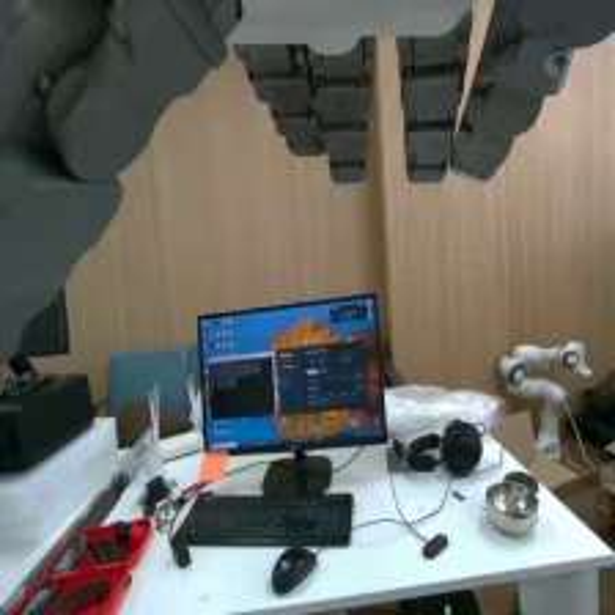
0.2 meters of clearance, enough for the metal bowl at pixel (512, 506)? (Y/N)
Y
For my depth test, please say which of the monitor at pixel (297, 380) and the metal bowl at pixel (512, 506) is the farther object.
The monitor
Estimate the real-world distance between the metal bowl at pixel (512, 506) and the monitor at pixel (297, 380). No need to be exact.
0.59 meters
